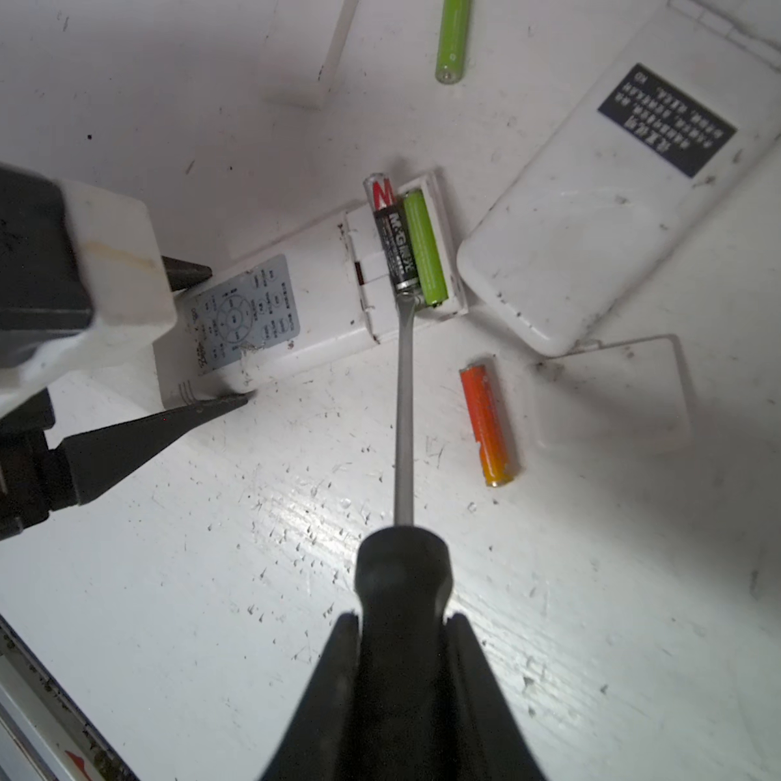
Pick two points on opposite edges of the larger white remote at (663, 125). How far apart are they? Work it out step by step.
True size ≈ 5.3 cm
Endpoints: (606, 70), (730, 190)
Size in pixels = sqrt((730 - 606)^2 + (190 - 70)^2) = 173 px
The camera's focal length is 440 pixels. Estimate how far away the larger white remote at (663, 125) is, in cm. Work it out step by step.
Distance = focal length * true size / size in pixels = 440 * 5.3 / 173 = 13.5 cm
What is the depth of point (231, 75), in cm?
22.7
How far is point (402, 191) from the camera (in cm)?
17.2
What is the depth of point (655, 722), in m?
0.14
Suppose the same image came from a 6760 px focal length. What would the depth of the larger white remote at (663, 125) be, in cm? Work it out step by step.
Distance = focal length * true size / size in pixels = 6760 * 5.3 / 173 = 207.1 cm
